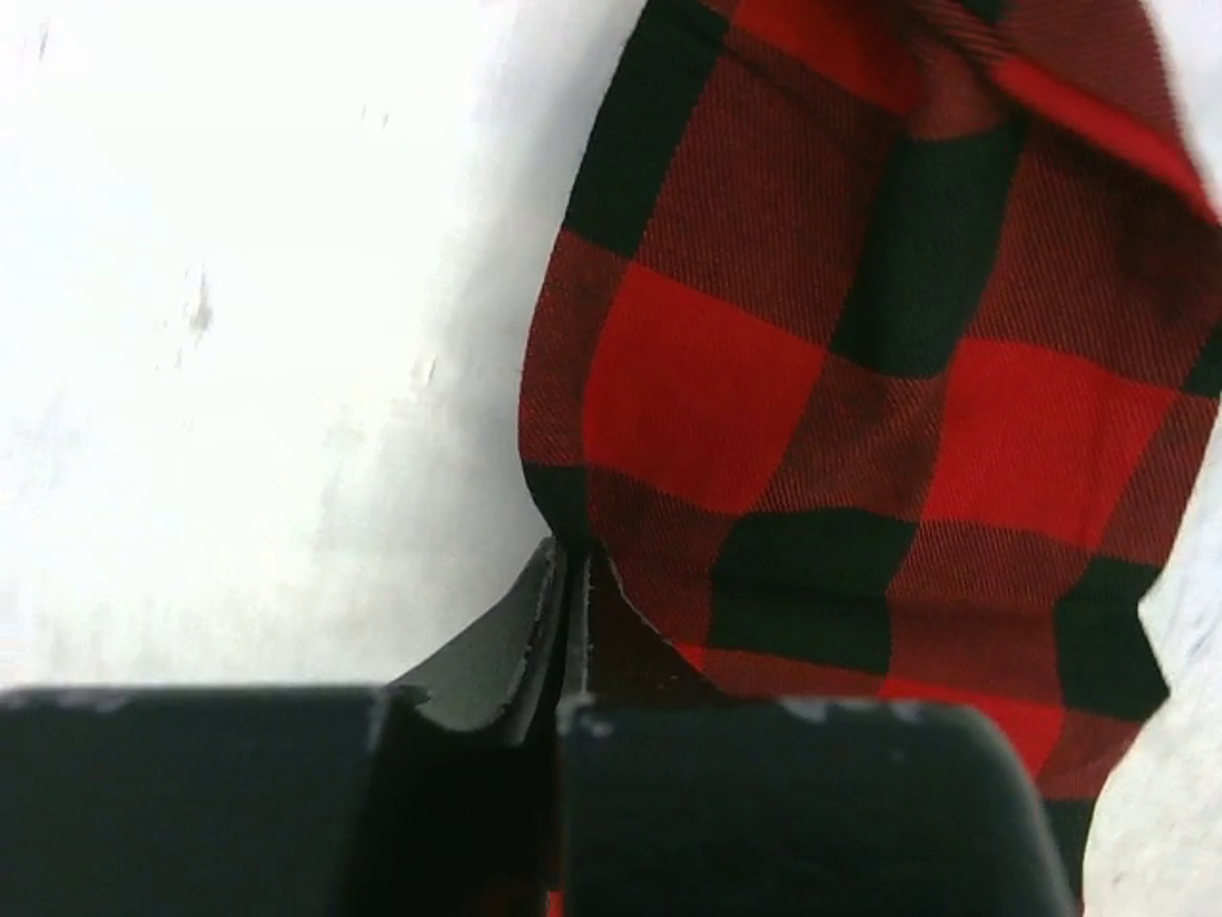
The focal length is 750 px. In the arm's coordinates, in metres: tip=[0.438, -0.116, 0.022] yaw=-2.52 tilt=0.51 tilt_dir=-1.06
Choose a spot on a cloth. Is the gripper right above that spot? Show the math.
Cloth: pixel (871, 377)
Going straight down, the gripper lands at: (581, 547)
Error right in the image ≈ 0.053 m
Error up in the image ≈ 0.036 m
Image right, in the arm's axes = (cos(yaw), sin(yaw)) = (cos(-2.52), sin(-2.52)) = (-0.813, -0.582)
Image up, in the arm's axes = (-sin(yaw), cos(yaw)) = (0.582, -0.813)
Move = error right × image right + error up × image up = 0.053 × (-0.813, -0.582) + 0.036 × (0.582, -0.813) = (-0.022, -0.060) m
Target = tip + move = (0.438, -0.116) + (-0.022, -0.060) = (0.416, -0.176) m
Length of the move = √((-0.022)² + (-0.060)²) = 0.064 m
Lined up (within 0.02 m)? 0.064 ≥ 0.02, so no
